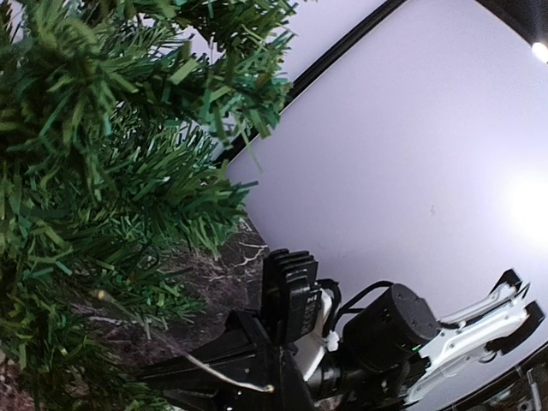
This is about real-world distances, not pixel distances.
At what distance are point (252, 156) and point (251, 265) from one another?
0.370m

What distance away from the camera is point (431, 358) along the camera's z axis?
9.83 inches

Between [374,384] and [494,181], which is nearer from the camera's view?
[374,384]

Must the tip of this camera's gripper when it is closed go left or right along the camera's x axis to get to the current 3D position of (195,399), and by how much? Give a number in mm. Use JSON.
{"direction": "left", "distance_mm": 50}

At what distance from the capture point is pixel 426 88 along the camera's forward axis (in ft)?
2.131

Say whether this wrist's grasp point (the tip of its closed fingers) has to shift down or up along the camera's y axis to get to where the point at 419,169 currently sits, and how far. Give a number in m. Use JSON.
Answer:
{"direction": "up", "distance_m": 0.145}

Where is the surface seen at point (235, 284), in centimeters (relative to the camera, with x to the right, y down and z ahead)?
(-6.1, 15.2, 55.8)

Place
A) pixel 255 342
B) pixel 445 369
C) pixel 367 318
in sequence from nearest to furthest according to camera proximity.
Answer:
pixel 255 342
pixel 367 318
pixel 445 369

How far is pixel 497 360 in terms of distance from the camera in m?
0.528

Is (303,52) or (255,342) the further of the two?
(303,52)

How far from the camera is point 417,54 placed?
2.156 feet

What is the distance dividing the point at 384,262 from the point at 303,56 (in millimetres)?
588

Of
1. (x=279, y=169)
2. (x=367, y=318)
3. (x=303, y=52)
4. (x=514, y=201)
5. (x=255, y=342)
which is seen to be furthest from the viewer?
(x=279, y=169)

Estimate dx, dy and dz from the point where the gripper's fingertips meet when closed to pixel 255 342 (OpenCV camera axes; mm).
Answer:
(-10, 38, 91)

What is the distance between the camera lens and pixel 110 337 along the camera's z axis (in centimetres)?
29.7

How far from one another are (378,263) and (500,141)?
0.451m

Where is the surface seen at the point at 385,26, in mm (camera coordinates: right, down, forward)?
(347, -525, 696)

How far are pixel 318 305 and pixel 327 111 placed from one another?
71.6 centimetres

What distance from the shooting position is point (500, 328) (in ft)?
0.860

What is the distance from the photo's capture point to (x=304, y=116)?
0.814 m

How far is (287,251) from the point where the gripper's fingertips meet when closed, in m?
0.080

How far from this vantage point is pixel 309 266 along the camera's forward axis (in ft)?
0.509

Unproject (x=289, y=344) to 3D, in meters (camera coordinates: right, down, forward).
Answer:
(0.016, 0.094, 0.184)

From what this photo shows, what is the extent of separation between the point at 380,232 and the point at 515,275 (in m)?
0.412

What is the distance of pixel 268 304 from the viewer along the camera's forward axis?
0.554ft

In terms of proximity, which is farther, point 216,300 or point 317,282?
point 216,300

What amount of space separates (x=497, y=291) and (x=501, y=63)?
63.3 cm
